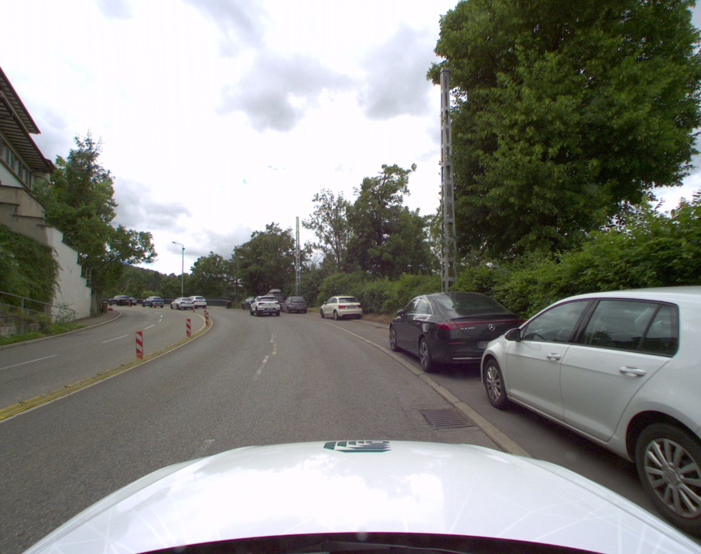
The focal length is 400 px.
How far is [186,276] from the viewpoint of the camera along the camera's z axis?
71970mm

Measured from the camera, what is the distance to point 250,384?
6.96 m

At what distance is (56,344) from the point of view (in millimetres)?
14987

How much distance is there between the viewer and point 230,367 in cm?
861

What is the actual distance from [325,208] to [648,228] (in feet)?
143

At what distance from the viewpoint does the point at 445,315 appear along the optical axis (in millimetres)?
7126

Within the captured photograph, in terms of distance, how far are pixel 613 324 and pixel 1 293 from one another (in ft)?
72.8

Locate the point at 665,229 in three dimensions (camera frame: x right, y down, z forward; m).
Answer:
(3.70, -0.54, 4.73)

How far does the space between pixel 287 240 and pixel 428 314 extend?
37.1 metres

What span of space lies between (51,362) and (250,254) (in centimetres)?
3785

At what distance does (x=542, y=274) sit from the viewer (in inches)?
317

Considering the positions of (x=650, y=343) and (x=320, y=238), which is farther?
(x=320, y=238)

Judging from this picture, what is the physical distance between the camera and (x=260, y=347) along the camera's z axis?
39.4ft

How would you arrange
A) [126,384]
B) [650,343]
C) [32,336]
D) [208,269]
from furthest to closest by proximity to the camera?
[208,269] > [32,336] > [126,384] > [650,343]

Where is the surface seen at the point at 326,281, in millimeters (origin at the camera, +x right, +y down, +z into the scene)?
(-2153, 384, 35475)

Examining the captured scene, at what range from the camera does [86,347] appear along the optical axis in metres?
13.5

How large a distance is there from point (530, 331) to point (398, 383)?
2724 millimetres

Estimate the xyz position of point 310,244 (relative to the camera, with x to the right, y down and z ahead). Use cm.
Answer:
(-511, -403, 5092)

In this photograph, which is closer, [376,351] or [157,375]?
[157,375]

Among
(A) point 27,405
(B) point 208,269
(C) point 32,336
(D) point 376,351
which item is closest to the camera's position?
(A) point 27,405

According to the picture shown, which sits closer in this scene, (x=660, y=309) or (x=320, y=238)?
(x=660, y=309)

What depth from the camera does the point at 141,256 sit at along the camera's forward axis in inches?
1248

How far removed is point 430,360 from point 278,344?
21.2 feet
